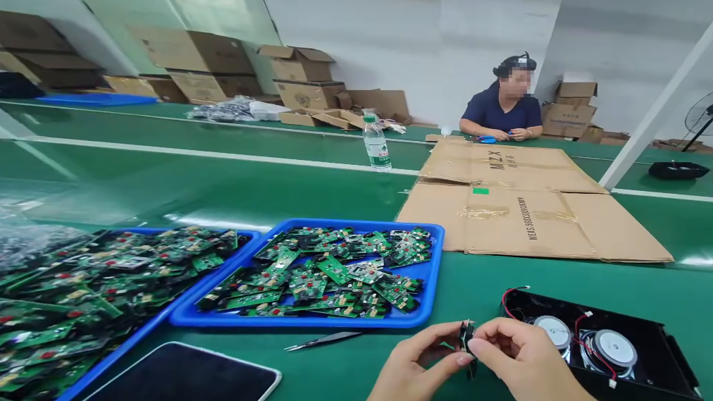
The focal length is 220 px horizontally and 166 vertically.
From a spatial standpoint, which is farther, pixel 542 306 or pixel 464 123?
pixel 464 123

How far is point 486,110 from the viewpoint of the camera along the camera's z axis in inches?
46.66

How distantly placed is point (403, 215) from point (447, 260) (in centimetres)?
19.8

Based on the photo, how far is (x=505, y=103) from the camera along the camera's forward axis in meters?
1.127

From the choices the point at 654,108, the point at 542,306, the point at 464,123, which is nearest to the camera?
the point at 542,306

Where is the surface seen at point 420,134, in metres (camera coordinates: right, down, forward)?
(0.318, -0.487, 1.252)

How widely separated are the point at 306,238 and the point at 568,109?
2996 mm

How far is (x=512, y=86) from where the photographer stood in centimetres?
104.0

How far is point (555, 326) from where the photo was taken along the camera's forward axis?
0.695 feet

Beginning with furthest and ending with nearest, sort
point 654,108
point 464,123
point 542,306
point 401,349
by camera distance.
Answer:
point 464,123, point 654,108, point 542,306, point 401,349

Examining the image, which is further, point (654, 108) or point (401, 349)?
point (654, 108)

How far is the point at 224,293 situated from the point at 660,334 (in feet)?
2.085

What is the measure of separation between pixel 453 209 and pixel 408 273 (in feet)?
0.802

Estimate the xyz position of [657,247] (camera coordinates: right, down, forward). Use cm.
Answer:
(63.7, 14.9, 26.2)

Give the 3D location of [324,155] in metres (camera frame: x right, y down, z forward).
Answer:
(-0.184, -0.397, 1.820)

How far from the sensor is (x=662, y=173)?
512 millimetres

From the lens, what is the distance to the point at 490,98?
1.163 metres

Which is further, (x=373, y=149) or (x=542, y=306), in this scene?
(x=373, y=149)

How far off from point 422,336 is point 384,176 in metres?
0.737

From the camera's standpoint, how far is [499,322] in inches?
7.10

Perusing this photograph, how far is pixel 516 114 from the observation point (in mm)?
1179

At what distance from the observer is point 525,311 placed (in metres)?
0.267

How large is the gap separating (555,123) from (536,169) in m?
2.362
